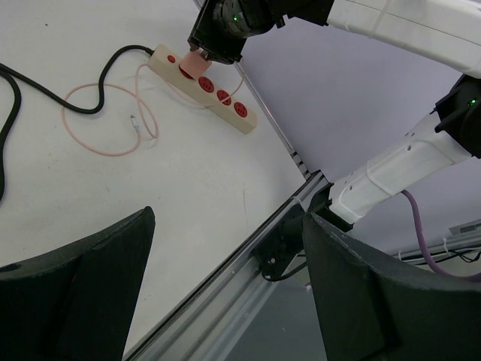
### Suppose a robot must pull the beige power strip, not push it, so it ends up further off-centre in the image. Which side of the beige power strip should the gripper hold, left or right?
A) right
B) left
B

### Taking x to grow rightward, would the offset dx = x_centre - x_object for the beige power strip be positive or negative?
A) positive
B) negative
A

